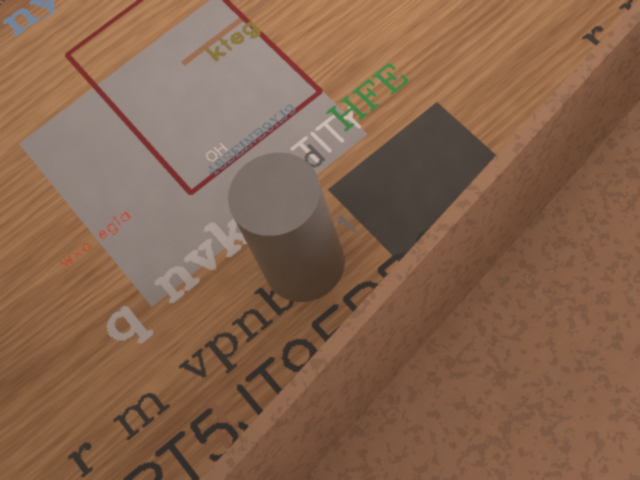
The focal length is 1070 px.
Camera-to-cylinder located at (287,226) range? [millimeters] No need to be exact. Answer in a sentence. Relative to the camera, the cylinder located at (287,226) sits at a depth of 410 millimeters.
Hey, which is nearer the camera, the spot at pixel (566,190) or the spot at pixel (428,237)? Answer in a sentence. The nearer to the camera, of the spot at pixel (566,190) and the spot at pixel (428,237), is the spot at pixel (428,237).
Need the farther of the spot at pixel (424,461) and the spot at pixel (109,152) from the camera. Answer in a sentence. Of the spot at pixel (424,461) and the spot at pixel (109,152), the one farther from the camera is the spot at pixel (109,152).
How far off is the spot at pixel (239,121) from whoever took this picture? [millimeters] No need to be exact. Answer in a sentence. The depth of the spot at pixel (239,121) is 515 millimeters.
